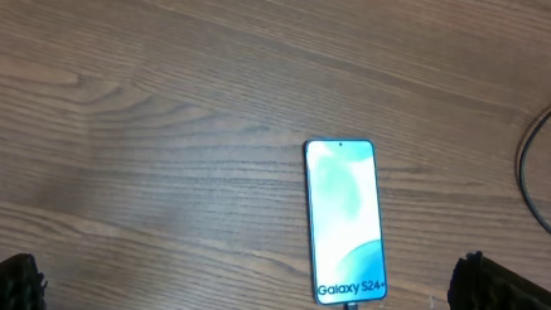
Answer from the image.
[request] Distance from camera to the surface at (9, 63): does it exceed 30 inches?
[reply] nope
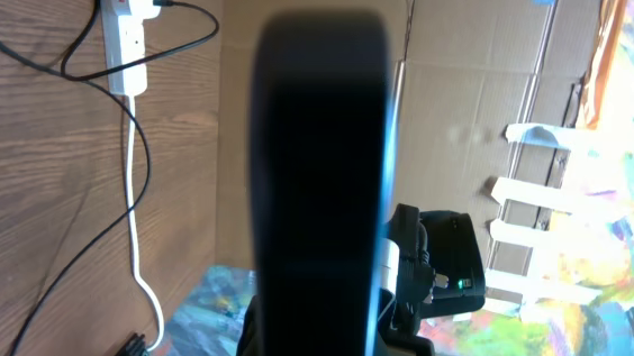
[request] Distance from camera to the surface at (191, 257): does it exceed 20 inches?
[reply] yep
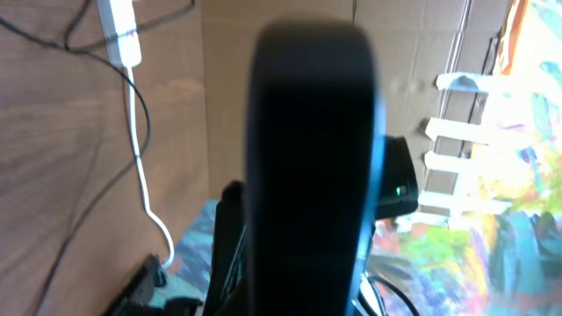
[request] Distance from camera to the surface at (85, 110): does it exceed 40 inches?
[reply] nope
